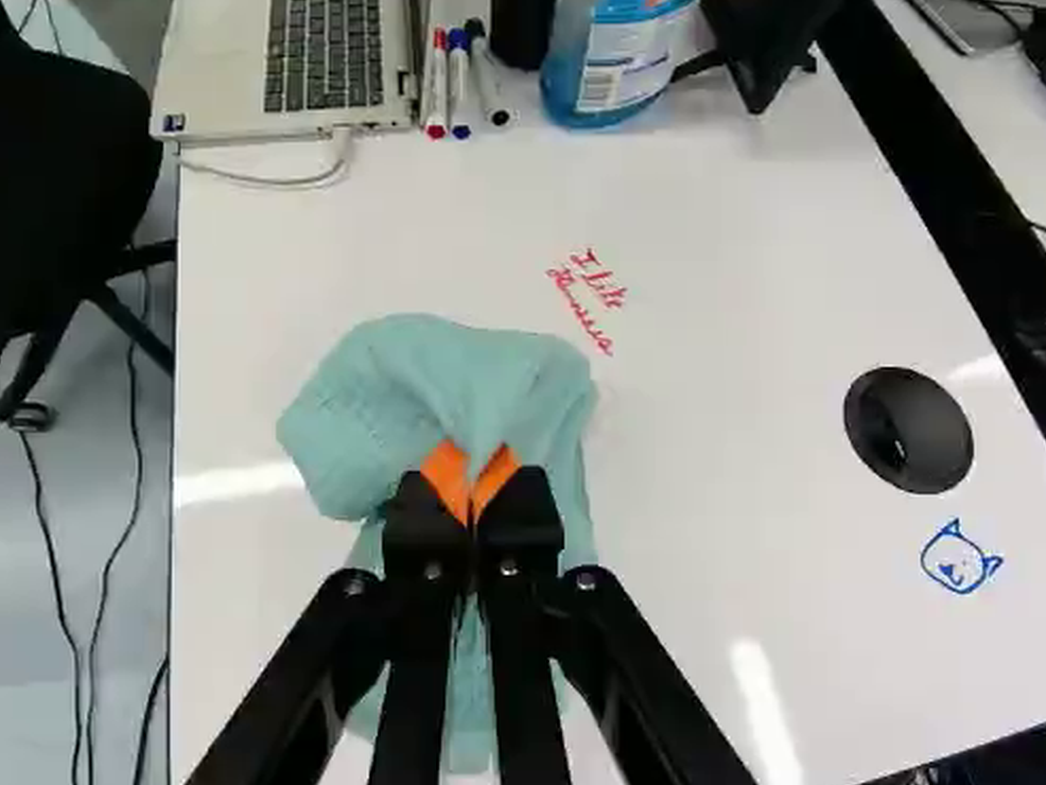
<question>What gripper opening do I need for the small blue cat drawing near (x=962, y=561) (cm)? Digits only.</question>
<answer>4.1</answer>
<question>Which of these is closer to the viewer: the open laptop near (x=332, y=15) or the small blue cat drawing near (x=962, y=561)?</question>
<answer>small blue cat drawing</answer>
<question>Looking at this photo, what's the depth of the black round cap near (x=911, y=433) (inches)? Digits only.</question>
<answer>13.8</answer>
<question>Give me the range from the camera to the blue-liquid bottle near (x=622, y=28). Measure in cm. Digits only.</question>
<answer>36.1</answer>
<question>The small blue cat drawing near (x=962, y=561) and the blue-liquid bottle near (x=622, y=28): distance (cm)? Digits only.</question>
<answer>42.3</answer>
